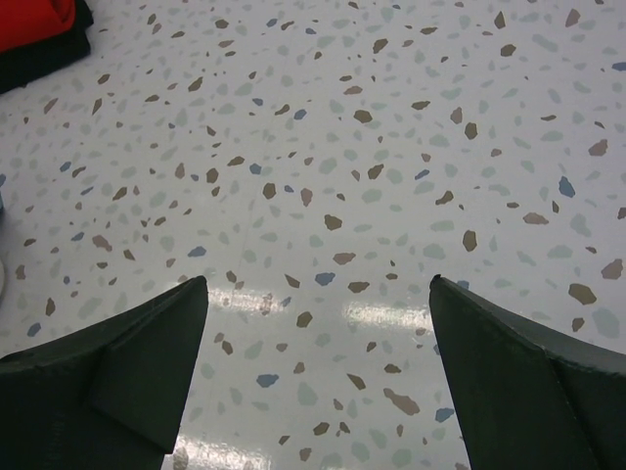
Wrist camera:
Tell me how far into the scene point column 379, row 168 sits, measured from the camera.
38.9 cm
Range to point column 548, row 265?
32.7 cm
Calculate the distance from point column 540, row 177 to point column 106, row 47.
57.3 cm
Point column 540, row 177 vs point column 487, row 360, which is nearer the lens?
point column 487, row 360
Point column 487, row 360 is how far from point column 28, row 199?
53.5 cm
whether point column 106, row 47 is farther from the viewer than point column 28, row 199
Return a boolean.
true
